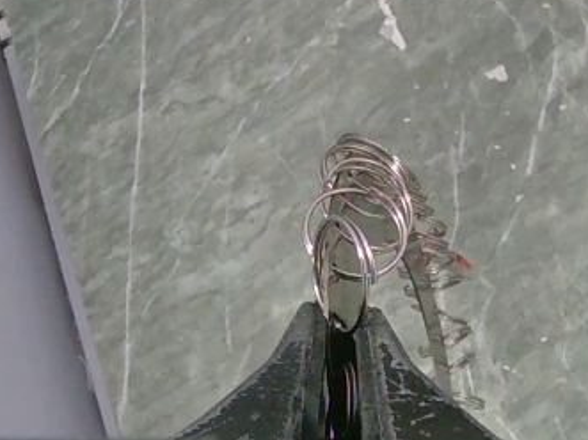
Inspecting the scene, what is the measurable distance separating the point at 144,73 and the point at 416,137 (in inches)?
8.54

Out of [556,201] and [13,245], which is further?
[13,245]

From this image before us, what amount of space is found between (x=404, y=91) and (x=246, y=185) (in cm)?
12.3

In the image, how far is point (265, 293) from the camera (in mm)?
453

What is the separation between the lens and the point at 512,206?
1.338ft

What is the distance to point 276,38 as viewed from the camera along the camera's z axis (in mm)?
497

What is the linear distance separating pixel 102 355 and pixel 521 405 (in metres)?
0.281

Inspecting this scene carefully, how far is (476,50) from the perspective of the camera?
0.439 metres

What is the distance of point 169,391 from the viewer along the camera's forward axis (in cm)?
46.2

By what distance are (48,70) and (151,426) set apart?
0.960 feet

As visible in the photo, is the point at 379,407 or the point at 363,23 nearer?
the point at 379,407

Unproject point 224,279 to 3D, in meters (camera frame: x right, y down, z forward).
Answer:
(-0.045, 0.040, 0.467)

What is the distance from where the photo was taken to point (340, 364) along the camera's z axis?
0.125 metres

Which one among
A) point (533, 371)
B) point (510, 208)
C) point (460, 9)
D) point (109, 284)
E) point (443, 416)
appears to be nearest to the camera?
point (443, 416)

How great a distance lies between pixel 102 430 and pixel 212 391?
0.353 feet

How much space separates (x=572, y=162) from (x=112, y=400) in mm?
335

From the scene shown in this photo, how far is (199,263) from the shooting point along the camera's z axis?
0.476 metres

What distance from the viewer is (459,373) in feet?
1.299

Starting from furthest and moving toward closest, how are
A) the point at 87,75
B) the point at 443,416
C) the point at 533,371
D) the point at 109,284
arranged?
1. the point at 87,75
2. the point at 109,284
3. the point at 533,371
4. the point at 443,416

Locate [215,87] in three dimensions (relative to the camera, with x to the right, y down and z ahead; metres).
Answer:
(-0.055, -0.094, 0.506)

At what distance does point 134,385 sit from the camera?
47.3cm

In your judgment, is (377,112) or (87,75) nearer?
(377,112)

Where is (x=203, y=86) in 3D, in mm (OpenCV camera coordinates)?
(-64, -96, 510)
